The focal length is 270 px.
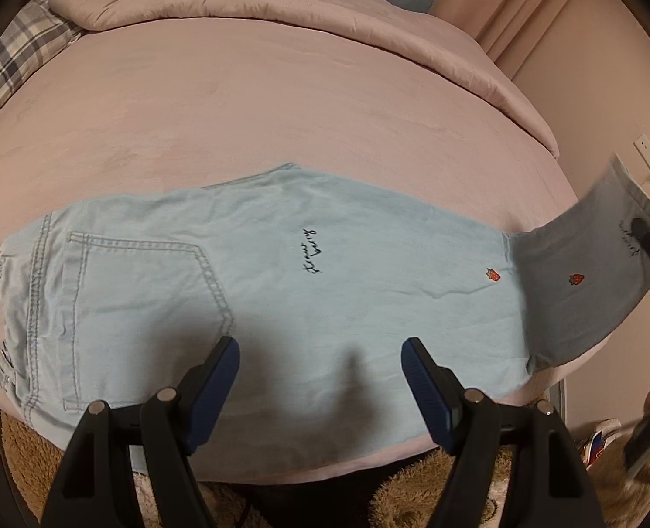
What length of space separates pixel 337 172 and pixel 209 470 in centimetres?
24.6

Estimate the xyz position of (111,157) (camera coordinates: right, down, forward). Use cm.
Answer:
(-19.2, -9.8, 17.1)

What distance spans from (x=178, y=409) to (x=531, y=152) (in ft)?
2.732

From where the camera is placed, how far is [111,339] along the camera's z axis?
0.364 feet

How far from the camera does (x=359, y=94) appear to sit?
12.54 inches

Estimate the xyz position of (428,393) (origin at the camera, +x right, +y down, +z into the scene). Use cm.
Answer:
(3.6, 4.5, 8.1)

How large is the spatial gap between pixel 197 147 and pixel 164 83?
153 millimetres

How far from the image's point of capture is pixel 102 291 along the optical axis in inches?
4.60

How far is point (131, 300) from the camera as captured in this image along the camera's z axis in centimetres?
12.4

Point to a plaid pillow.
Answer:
(22, 61)

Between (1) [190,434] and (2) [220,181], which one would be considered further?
(2) [220,181]

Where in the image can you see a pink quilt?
(279,14)

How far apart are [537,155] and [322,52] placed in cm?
63.9

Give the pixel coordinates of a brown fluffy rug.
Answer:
[409, 510]

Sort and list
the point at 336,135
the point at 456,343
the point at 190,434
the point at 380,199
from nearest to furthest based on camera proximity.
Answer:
the point at 190,434 < the point at 456,343 < the point at 380,199 < the point at 336,135

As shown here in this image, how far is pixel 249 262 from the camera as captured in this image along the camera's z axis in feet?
0.523

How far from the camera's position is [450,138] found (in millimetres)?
346

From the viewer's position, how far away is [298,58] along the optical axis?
332 mm

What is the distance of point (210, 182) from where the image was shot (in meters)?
0.190

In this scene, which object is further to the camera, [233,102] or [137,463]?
[233,102]

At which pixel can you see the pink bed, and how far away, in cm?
(279, 117), 24.7 cm
